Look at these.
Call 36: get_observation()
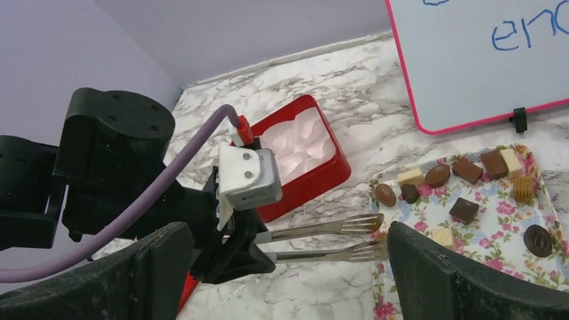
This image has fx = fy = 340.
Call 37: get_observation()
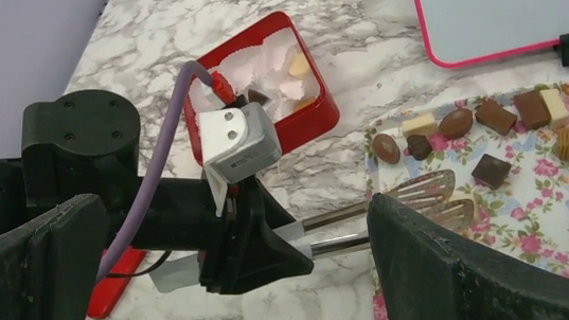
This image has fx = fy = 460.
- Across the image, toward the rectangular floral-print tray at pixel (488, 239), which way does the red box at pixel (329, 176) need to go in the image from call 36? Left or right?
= right
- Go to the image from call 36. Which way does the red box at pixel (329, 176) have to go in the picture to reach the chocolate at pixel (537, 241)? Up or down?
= down
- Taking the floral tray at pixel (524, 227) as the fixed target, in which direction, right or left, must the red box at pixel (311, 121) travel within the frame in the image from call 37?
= right
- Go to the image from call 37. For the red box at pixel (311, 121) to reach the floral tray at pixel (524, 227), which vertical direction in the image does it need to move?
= down
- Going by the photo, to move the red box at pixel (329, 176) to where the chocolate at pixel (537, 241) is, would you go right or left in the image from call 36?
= right
